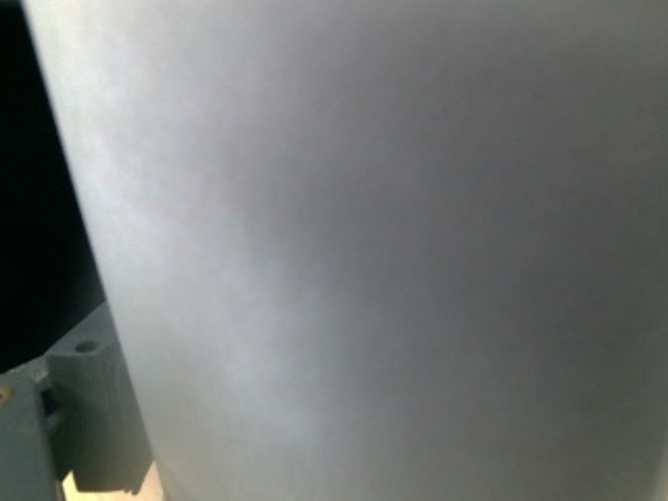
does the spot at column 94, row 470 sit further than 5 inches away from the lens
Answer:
No.
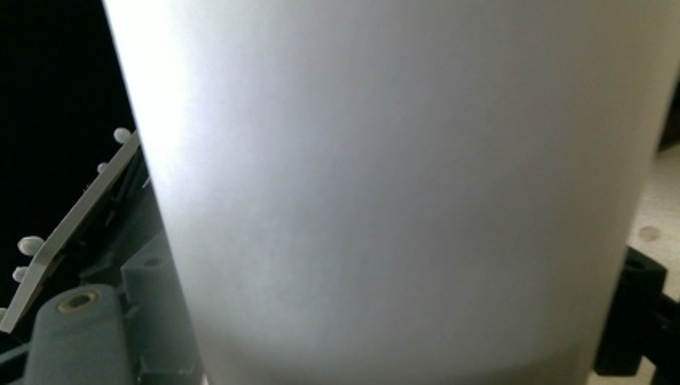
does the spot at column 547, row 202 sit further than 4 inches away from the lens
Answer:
No.
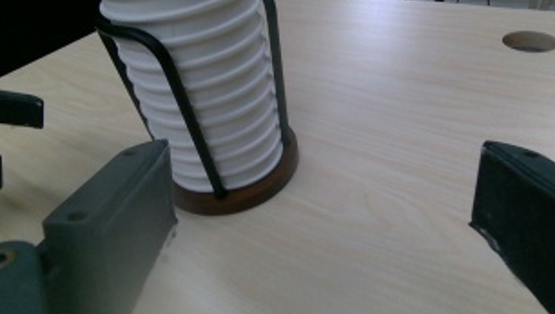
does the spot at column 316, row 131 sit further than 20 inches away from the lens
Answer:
No.
